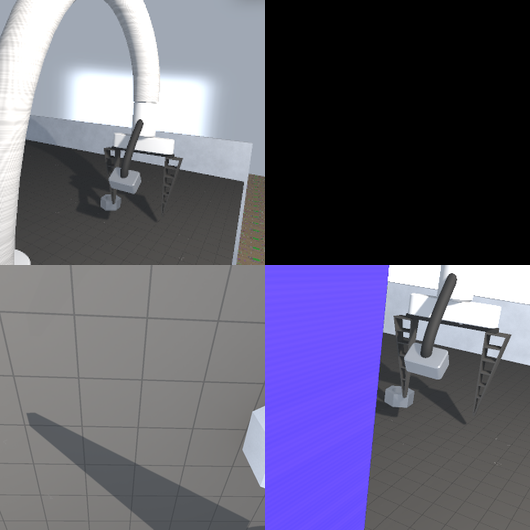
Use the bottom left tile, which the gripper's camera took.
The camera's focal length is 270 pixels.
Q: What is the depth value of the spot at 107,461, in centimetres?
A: 12.8
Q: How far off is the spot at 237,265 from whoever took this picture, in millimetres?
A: 81
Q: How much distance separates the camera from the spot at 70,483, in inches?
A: 5.4
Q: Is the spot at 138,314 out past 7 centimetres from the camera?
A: Yes
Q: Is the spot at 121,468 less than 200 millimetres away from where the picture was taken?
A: Yes
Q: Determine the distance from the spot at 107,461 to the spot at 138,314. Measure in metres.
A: 0.070
